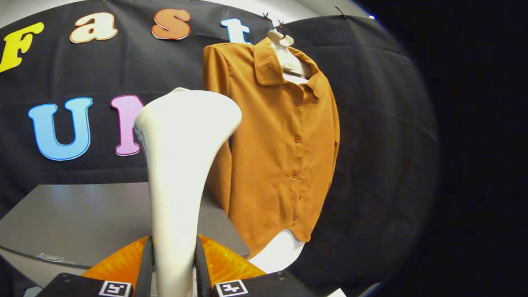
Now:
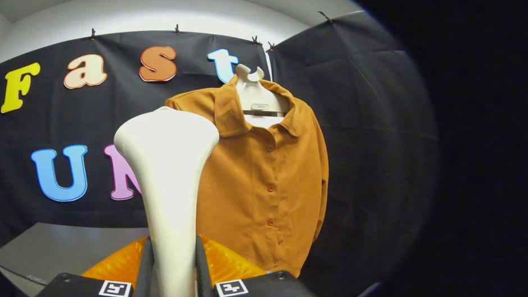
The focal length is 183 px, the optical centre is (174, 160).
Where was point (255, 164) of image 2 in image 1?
[286, 114]
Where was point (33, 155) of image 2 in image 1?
[30, 112]
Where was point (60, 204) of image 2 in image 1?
[58, 163]
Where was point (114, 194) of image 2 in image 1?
[119, 149]
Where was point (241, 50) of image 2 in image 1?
[253, 22]
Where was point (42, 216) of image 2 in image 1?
[38, 179]
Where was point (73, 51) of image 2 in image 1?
[82, 10]
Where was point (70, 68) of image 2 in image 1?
[77, 24]
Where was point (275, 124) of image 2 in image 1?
[302, 83]
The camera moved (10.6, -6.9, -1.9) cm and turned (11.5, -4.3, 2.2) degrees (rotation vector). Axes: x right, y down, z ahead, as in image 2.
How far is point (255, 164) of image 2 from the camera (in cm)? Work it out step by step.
Same point in image 1: (286, 114)
Lens distortion: too large to triangulate
Estimated depth: about 37.5 cm
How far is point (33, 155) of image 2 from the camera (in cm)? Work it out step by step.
Same point in image 1: (30, 112)
Lens distortion: too large to triangulate
Estimated depth: about 78.8 cm
